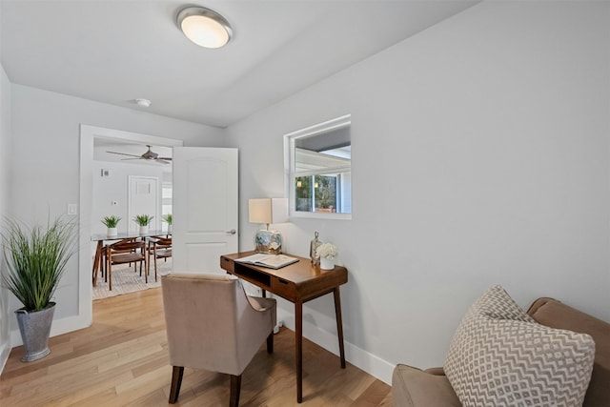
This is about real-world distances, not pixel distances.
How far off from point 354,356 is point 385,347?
31cm

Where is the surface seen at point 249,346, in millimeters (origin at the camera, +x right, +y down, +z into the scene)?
(-347, 890, 1590)

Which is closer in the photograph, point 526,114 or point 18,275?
point 526,114

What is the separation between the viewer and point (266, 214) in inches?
95.6

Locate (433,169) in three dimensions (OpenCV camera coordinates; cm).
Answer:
(79, -21, 157)

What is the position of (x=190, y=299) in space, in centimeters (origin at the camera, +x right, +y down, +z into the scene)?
(-65, 55, 145)

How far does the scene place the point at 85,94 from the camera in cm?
251

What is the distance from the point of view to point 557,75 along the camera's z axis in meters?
1.17

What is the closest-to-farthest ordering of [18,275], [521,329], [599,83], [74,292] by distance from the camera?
[521,329], [599,83], [18,275], [74,292]

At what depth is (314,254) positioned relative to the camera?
2.06 m

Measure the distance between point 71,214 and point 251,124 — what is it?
2.07 metres

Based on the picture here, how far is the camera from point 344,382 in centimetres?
179

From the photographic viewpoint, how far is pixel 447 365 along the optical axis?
1020 mm

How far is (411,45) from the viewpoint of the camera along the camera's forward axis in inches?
65.5

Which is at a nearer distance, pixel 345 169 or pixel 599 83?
pixel 599 83

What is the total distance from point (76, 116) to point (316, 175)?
2.49 m

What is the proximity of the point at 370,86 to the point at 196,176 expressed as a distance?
2265 millimetres

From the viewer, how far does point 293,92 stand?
8.11ft

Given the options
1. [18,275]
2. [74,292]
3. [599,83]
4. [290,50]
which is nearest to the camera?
[599,83]

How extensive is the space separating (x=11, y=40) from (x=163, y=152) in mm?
3810

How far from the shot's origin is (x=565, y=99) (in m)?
1.15

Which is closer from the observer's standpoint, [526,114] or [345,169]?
[526,114]

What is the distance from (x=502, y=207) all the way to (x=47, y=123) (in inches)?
147
